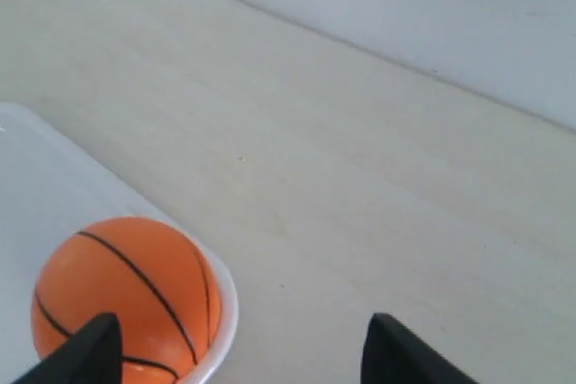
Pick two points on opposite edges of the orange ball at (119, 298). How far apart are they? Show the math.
Physical size: about 5.7 cm
Endpoints: (49, 261), (209, 347)
Apparent size = sqrt((209 - 49)^2 + (347 - 261)^2) = 182 px
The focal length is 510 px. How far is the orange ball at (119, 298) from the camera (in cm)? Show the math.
Depth = focal length * physical size / apparent size = 510 * 5.7 / 182 = 16.0 cm
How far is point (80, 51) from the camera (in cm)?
30.3
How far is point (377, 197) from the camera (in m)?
0.217
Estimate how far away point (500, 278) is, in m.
0.189
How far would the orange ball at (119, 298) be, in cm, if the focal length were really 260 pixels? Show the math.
Depth = focal length * physical size / apparent size = 260 * 5.7 / 182 = 8.1 cm
